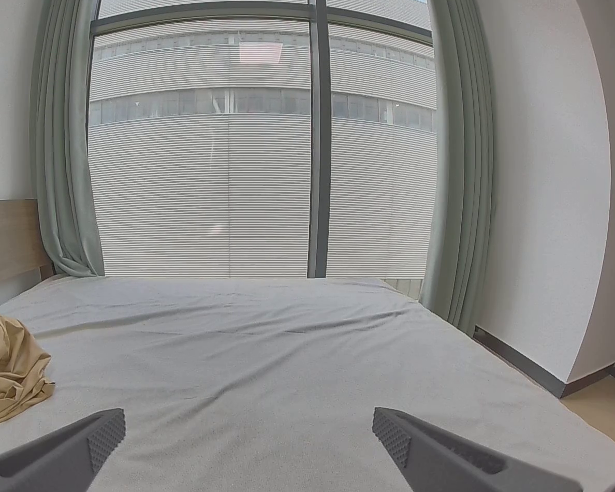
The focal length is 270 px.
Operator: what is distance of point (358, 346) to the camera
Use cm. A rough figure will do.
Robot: 76
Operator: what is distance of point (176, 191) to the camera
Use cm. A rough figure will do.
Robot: 141
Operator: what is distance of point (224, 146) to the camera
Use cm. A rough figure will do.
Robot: 146
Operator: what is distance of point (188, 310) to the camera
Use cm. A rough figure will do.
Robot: 91
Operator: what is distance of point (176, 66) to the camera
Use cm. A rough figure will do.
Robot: 132
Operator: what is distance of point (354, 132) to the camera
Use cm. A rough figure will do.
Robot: 153
